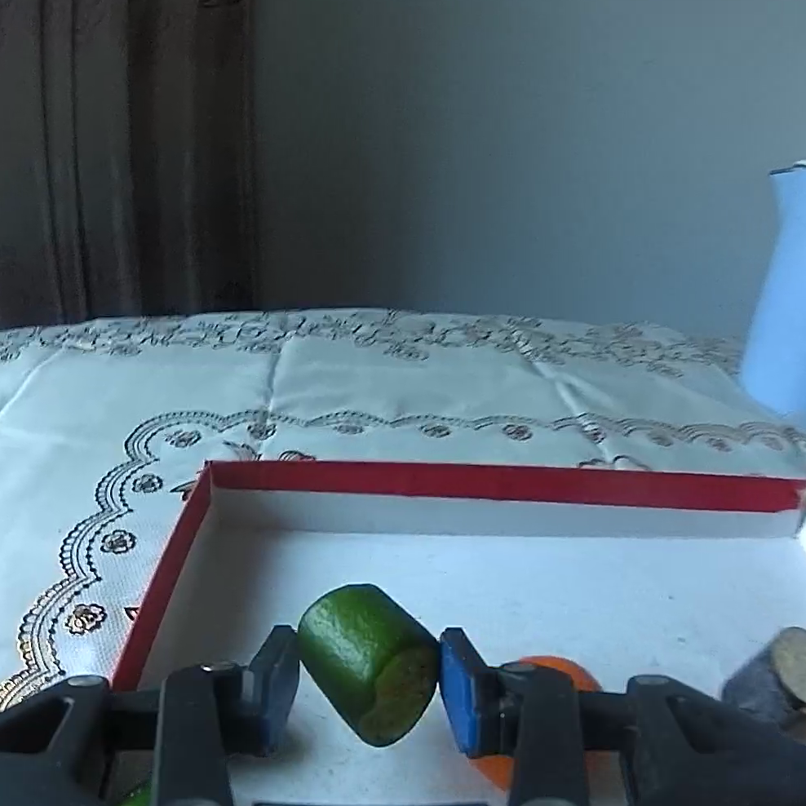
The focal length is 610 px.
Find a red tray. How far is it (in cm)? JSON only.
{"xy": [503, 481], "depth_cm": 26.6}
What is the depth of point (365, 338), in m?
0.503
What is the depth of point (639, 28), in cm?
77.2
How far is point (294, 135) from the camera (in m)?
1.068
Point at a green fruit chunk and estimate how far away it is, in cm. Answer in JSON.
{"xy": [370, 672], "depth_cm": 13.3}
